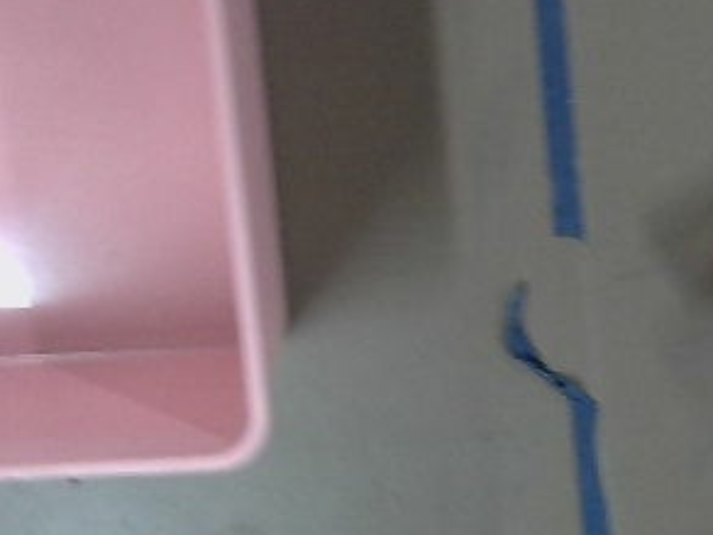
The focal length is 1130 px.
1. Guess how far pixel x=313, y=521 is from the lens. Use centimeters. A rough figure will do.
36
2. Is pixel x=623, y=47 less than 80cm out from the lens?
Yep.
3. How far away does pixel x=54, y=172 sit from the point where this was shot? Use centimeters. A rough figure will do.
36
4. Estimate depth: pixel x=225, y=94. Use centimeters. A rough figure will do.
29
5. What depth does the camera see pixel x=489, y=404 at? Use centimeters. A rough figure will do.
35
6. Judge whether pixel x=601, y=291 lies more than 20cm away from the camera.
Yep.
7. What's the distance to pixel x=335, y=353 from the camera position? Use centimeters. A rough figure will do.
36
